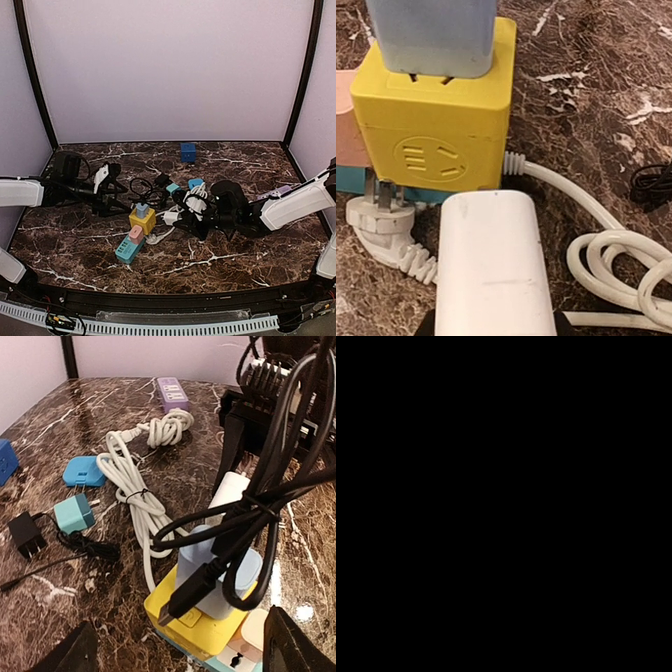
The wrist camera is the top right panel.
Pixel x=363, y=146 appears at a camera distance of 154 mm.
Between the white plug @ x=490, y=282 and the yellow socket cube @ x=439, y=121, the object deeper in the scene is the yellow socket cube.
The extra depth of pixel x=620, y=100 over the light-blue adapter @ x=431, y=4 is 152 mm.
The depth at pixel x=476, y=74 is 121 mm.
From the viewpoint of this photo, pixel x=534, y=179 is 208 mm away.
Given pixel x=480, y=283 and pixel x=394, y=196, the farther one from the lens is pixel x=394, y=196.
A straight line from the white plug @ x=490, y=282 to the yellow socket cube @ x=439, y=121 would be 67 mm long.
Along the camera's viewing axis, pixel x=497, y=258 is 79 mm out.
